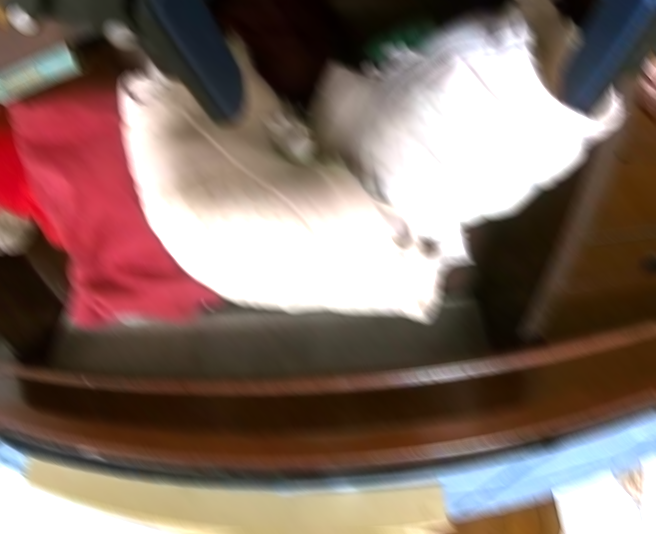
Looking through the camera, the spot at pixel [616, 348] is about 8 in away.
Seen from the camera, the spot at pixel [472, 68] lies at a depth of 4 in.
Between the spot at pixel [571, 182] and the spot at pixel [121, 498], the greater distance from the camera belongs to the spot at pixel [121, 498].
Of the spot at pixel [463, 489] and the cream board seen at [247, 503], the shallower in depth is the cream board seen at [247, 503].
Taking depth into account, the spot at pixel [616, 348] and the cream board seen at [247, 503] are 10 in apart.
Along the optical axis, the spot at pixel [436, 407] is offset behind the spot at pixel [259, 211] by 3 in.
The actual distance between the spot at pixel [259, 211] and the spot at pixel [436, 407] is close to 6 in.
